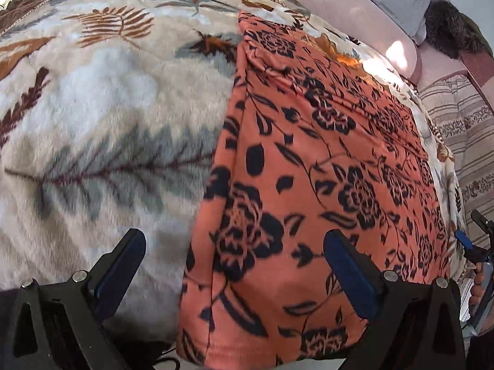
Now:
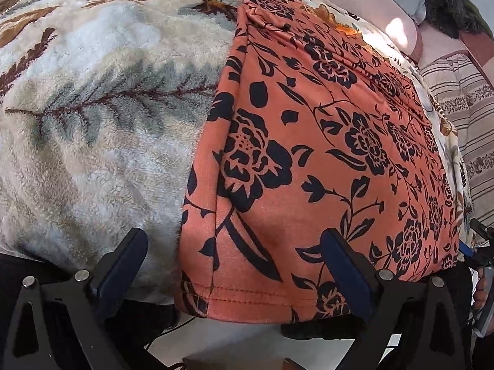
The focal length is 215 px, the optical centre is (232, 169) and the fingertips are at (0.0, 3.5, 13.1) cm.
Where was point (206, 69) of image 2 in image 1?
[203, 133]
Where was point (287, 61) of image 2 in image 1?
[286, 113]
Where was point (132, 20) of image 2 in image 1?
[127, 69]
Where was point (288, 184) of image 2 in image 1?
[279, 253]
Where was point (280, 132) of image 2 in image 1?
[274, 202]
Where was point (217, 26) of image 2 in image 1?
[215, 71]
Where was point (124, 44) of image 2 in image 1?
[119, 103]
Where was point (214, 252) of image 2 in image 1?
[210, 318]
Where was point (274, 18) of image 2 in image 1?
[274, 59]
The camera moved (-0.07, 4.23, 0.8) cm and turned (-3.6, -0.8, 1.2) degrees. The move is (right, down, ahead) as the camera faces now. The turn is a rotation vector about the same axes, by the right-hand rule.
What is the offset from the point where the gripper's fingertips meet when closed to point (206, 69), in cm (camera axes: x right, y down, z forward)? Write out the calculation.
Match in image 1: (203, 133)
Lens distortion: too large to triangulate
Depth: about 16.1 cm
Right of the camera: about -2.1 cm
Down from the camera: about -8.2 cm
Offset = (right, down, depth) - fingertips = (-2.1, -8.2, 16.1) - (0.0, 3.5, 13.1) = (-2.1, -11.7, 3.0) cm
Between the fingers? no
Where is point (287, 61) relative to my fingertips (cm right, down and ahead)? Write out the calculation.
Match in image 1: (286, 113)
Lens distortion: too large to triangulate
Depth: about 20.2 cm
Right of the camera: about 5.9 cm
Down from the camera: about -11.6 cm
Offset = (right, down, depth) - fingertips = (5.9, -11.6, 20.2) - (0.0, 3.5, 13.1) = (5.9, -15.1, 7.1) cm
Between the fingers? no
